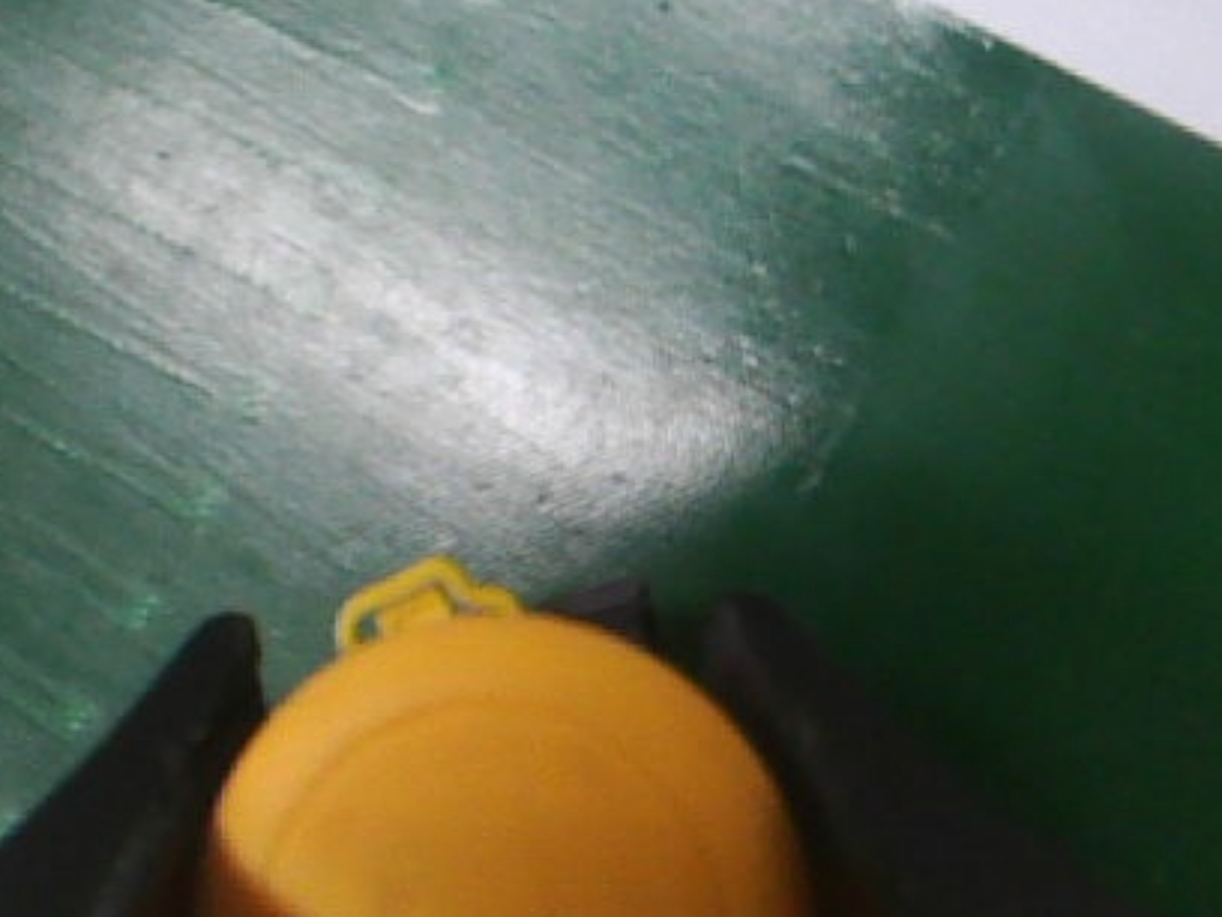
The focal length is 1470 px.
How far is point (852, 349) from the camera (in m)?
0.17
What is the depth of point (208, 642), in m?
0.11
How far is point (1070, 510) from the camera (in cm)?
16.2
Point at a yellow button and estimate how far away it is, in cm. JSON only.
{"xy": [504, 852], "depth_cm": 7.9}
